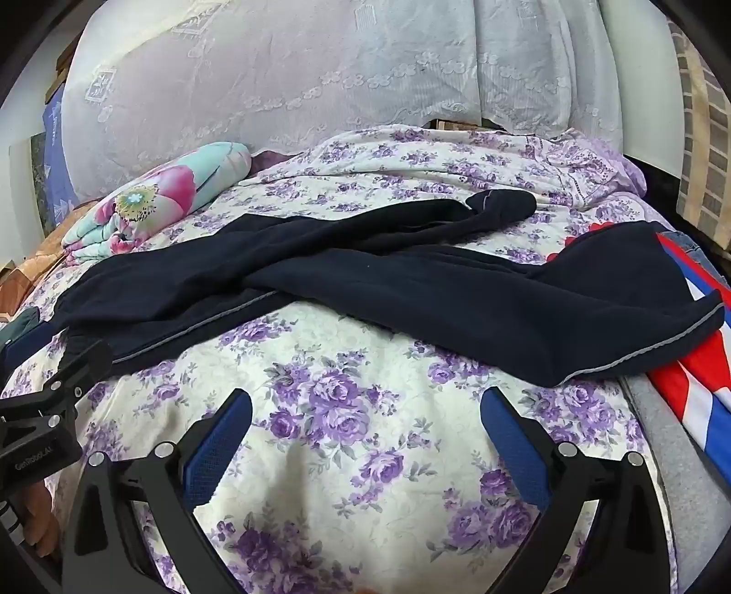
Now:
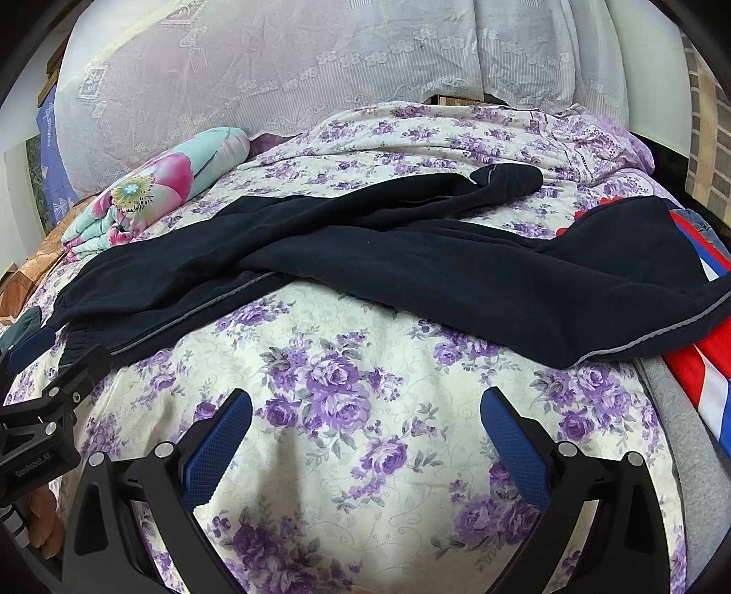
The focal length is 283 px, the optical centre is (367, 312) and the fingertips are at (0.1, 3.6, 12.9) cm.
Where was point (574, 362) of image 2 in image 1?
[561, 380]
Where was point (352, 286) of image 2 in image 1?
[352, 308]
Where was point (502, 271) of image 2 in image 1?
[494, 296]
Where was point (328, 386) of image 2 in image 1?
[329, 401]
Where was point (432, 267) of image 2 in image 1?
[428, 292]
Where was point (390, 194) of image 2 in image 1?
[389, 219]
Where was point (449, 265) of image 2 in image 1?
[444, 290]
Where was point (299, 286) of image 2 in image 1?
[301, 306]
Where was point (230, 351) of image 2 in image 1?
[234, 365]
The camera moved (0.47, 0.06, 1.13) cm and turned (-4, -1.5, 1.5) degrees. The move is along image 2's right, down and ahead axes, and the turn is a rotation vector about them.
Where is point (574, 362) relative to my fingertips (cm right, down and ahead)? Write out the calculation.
In image 1: (561, 380)
Lens distortion: too large to triangulate
Depth by eye: about 13.4 cm
Right of the camera: about 12.4 cm
Down from the camera: about 3.0 cm
From the fingertips = (right, down, depth) - fingertips = (12.4, 3.0, 13.4) - (0.1, 3.6, 12.9) = (12.3, -0.6, 0.5) cm
Between the fingers? no
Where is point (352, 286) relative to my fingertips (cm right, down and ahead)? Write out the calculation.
In image 1: (352, 308)
Lens distortion: small
Without the rotation = (352, 308) rotated by (4, 1.5, -1.5) degrees = (359, 289)
Shift in x = 359 - 352 = 7 px, too small to triangulate
Depth by eye: about 18.7 cm
Right of the camera = (x - centre x) * depth / focal length = (352 - 367) * 18.7 / 283 = -1.0 cm
Down from the camera = (y - centre y) * depth / focal length = (286 - 312) * 18.7 / 283 = -1.7 cm
From the fingertips = (right, down, depth) - fingertips = (-1.0, -1.7, 18.7) - (0.1, 3.6, 12.9) = (-1.1, -5.3, 5.8) cm
Between the fingers? no
